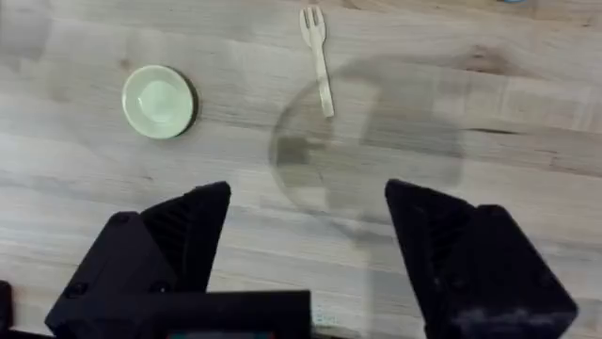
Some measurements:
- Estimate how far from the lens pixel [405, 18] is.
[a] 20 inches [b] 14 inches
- b
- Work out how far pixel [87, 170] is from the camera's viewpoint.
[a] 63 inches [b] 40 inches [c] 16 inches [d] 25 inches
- c
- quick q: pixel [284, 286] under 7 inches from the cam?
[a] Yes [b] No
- b
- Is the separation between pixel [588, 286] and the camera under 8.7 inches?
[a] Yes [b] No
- b
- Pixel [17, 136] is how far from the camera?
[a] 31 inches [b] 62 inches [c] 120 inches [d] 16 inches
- d
